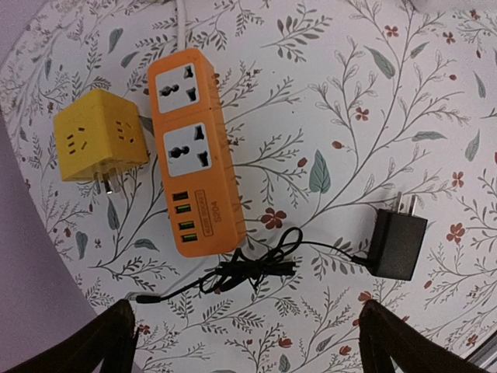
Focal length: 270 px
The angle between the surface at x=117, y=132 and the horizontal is 89 degrees.
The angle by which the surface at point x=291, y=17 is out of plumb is 90 degrees.
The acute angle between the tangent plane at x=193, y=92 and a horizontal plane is 0 degrees.
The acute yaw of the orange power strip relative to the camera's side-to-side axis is 78 degrees.
